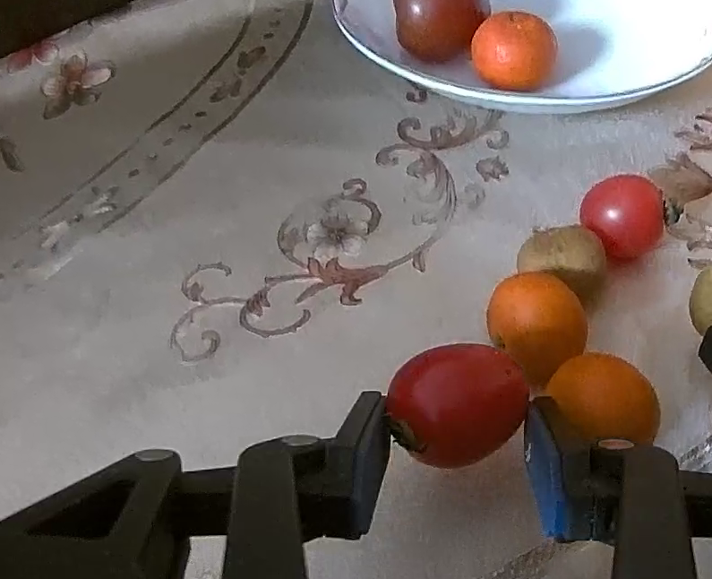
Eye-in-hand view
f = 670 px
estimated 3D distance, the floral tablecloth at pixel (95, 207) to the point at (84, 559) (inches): 9
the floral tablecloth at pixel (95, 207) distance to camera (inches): 10
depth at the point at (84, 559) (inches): 3
